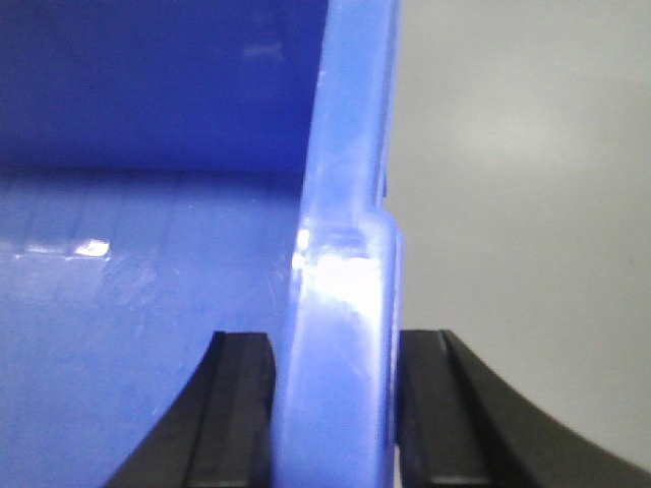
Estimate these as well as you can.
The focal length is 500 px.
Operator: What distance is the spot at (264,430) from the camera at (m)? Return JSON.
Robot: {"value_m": 0.088}
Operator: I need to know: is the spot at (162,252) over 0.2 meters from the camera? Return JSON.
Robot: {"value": true}
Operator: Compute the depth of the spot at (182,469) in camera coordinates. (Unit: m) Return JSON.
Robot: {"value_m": 0.072}
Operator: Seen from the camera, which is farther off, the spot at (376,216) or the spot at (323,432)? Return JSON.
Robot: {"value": "spot at (376,216)"}
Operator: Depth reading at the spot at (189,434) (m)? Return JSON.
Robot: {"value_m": 0.080}
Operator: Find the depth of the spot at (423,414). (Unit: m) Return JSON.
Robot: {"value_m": 0.087}
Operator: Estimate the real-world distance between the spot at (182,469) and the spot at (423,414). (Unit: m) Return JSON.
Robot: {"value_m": 0.040}
